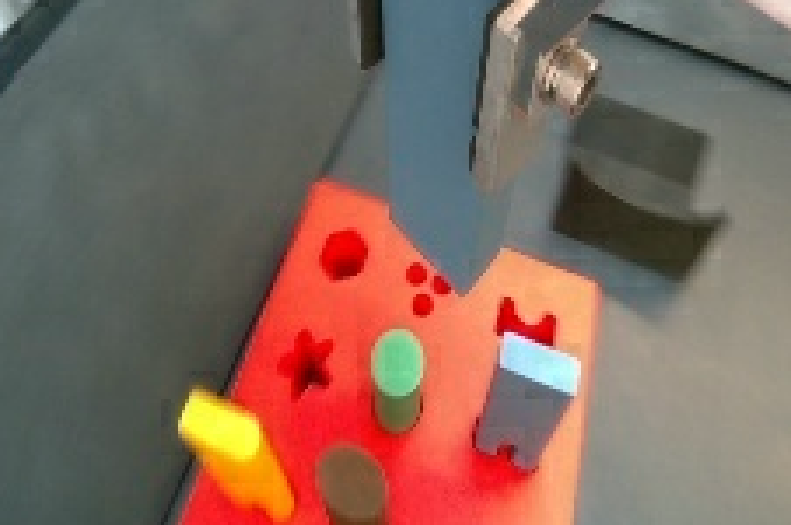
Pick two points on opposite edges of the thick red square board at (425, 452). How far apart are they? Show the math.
True size ~ 22.6 cm
Edge pixels: (237, 382), (571, 508)
Apparent size = sqrt((571 - 237)**2 + (508 - 382)**2) = 357 px
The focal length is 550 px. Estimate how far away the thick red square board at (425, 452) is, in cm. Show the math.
Depth = focal length * true size / apparent size = 550 * 22.6 / 357 = 34.8 cm
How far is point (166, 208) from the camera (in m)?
0.40
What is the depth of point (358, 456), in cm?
25.3
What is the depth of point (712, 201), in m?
0.51
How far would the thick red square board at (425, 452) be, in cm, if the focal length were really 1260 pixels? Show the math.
Depth = focal length * true size / apparent size = 1260 * 22.6 / 357 = 79.8 cm
